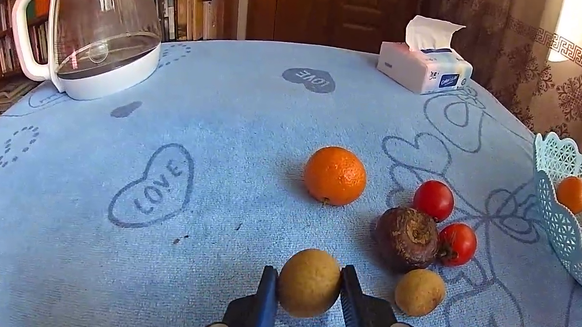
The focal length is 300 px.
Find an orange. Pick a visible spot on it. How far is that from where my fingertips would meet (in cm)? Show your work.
Where the fingertips would meet: pixel (308, 276), depth ≈ 13.1 cm
Orange: pixel (335, 174), depth ≈ 17.9 cm
Forward = object depth - fingertip depth = 17.9 - 13.1 = 4.8 cm
Right of the fingertips ≈ 1.6 cm
Down from the fingertips ≈ -4.9 cm
Straight-line distance = √(forward² + right² + down²) = √(4.8² + 1.6² + (-4.9)²) = 7.0 cm
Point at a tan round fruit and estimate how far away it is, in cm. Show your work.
Location: (307, 286)
Opposite edges: (308, 249), (308, 317)
Size in the image = 317 - 249 = 68 px
Real size ≈ 2.7 cm
Distance = focal length × real size / size in the image = 300 × 2.7 / 68 = 11.9 cm
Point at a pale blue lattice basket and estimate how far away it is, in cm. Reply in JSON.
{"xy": [558, 159], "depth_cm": 24.4}
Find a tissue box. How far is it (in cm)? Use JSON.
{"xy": [429, 69], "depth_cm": 33.9}
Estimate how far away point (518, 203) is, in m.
0.230
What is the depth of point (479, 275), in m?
0.169
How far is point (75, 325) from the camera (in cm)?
11.0
